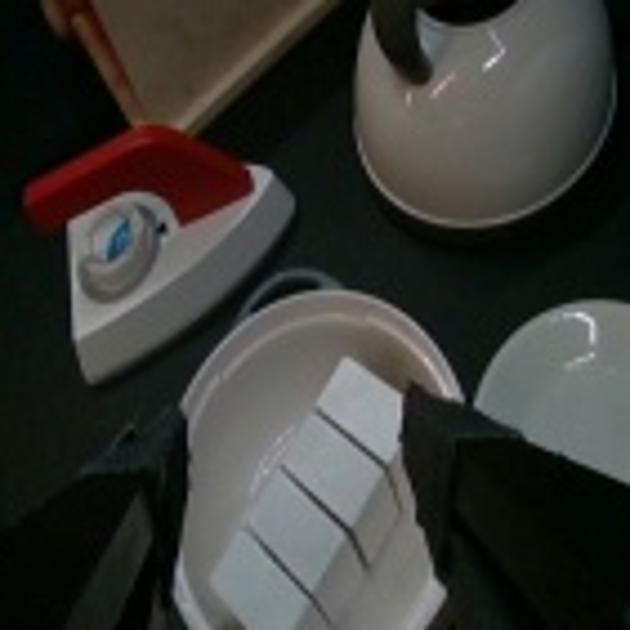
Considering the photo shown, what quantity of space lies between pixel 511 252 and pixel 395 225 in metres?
0.057

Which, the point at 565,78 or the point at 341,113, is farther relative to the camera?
the point at 341,113

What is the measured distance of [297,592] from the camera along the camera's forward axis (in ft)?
0.826

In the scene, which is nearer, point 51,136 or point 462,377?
point 462,377

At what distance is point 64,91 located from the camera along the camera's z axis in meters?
0.453

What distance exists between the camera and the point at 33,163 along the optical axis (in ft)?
1.418

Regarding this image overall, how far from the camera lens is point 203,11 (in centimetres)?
37.7

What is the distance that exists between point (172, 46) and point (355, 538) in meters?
0.224

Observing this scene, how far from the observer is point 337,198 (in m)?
0.372

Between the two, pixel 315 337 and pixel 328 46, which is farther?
pixel 328 46

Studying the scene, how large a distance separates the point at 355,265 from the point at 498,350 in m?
0.077

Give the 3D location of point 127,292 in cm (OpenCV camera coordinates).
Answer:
(-9.2, -0.8, 33.9)

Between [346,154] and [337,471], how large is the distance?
160 mm

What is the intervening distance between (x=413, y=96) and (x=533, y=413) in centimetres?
11.7

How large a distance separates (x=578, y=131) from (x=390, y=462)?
152 millimetres

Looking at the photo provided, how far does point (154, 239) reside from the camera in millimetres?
344

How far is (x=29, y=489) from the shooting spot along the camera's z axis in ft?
1.088

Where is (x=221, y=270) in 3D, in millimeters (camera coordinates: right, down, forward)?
(-47, -17, 348)

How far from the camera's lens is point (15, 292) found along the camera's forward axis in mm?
388

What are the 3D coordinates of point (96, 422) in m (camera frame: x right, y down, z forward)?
(-0.108, 0.040, 0.340)

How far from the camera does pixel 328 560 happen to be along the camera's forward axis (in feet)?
0.834
